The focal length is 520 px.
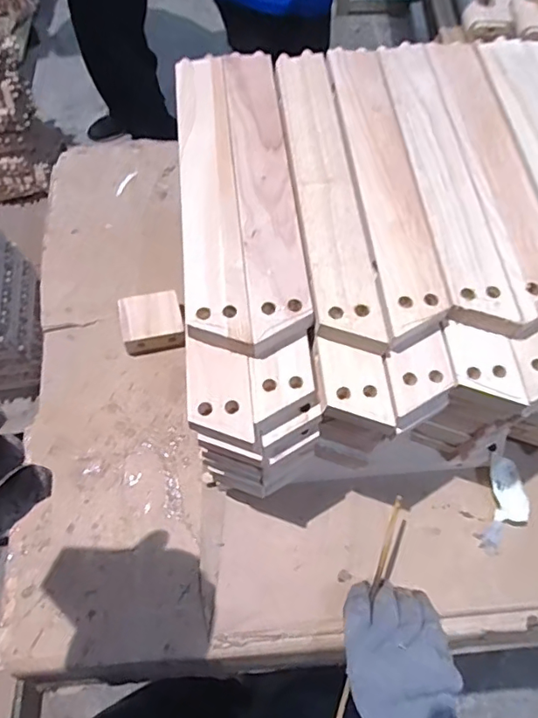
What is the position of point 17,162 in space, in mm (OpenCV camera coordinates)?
(-680, -529, 1393)

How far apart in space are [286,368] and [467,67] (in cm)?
32.6

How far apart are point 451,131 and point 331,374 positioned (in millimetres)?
234

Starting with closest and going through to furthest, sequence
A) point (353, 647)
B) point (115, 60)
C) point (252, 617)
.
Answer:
point (353, 647) < point (252, 617) < point (115, 60)

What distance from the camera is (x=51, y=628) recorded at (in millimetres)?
443

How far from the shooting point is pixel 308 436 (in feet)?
1.230

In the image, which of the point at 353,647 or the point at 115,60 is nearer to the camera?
the point at 353,647

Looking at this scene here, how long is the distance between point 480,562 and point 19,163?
1.458 meters

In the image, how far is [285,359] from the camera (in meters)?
0.357

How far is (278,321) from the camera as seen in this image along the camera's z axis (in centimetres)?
34.7

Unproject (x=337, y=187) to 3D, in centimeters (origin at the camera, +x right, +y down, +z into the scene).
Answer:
(5.3, -13.2, 39.7)

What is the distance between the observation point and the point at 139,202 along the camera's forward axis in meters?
0.645

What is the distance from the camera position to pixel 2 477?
237mm

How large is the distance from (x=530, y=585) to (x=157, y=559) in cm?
32.9

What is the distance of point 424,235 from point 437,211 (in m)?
0.025

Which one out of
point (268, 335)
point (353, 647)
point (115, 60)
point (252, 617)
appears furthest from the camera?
point (115, 60)

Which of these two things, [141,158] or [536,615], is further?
[141,158]

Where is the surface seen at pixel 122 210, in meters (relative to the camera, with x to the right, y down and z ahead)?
(-0.182, -0.184, 0.642)

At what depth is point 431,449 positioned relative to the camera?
48.7 cm

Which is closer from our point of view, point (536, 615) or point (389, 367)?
point (389, 367)

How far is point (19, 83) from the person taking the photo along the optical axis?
126.8cm

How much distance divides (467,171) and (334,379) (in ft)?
0.660

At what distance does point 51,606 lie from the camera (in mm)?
450
